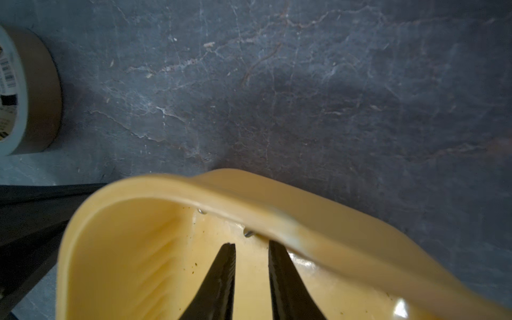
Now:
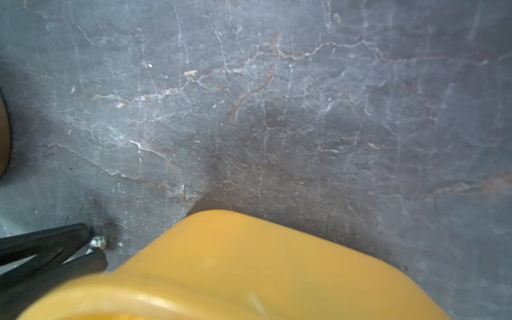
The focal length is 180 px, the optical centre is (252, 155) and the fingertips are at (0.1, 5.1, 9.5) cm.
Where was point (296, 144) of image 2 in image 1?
[301, 108]
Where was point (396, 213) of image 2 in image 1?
[397, 174]
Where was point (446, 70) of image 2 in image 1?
[451, 30]
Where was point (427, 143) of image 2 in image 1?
[429, 104]
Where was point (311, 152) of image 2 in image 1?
[315, 114]
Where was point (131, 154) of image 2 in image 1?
[156, 119]
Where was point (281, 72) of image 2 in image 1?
[289, 40]
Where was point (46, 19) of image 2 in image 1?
[93, 4]
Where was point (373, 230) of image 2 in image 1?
[374, 190]
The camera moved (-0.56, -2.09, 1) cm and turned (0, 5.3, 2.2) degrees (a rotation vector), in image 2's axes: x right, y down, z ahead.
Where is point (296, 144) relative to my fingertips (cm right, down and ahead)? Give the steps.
In image 1: (301, 108)
Lens distortion: small, but non-square pixels can throw off triangulation
Depth by eye ≈ 9.4 cm
Right of the camera = (x − centre x) × depth ÷ focal length = (296 − 252) × 9.4 ÷ 180 = 2.3 cm
Down from the camera = (y − centre y) × depth ÷ focal length = (144 − 155) × 9.4 ÷ 180 = -0.6 cm
Offset = (right, down, depth) − fingertips = (2.3, -0.6, 9.4) − (0.1, 5.1, 9.5) = (2.2, -5.7, -0.1) cm
Is that point where the fingertips would close? no
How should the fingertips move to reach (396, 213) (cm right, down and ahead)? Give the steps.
In image 1: (397, 174)
Lens distortion: small
Corrected for the turn = (397, 174) rotated by (0, -5.3, -2.2) degrees = (372, 168)
Disparity in y = 168 − 213 = -45 px
Pixels from centre = 168 − 155 = 13 px
Depth = (focal length × move down − pixels from centre × move ahead) ÷ disparity = (180 × (-2.09) − 13 × 1) ÷ (-45) = (-376.2 − 13) ÷ (-45) = -389.2 ÷ (-45) = 8.6 cm
Right of the camera ≈ 7.0 cm
Down from the camera ≈ 2.6 cm
Offset = (right, down, depth) − fingertips = (7.0, 2.6, 8.6) − (0.1, 5.1, 9.5) = (6.9, -2.5, -0.9) cm
Is that point where the fingertips would close? no
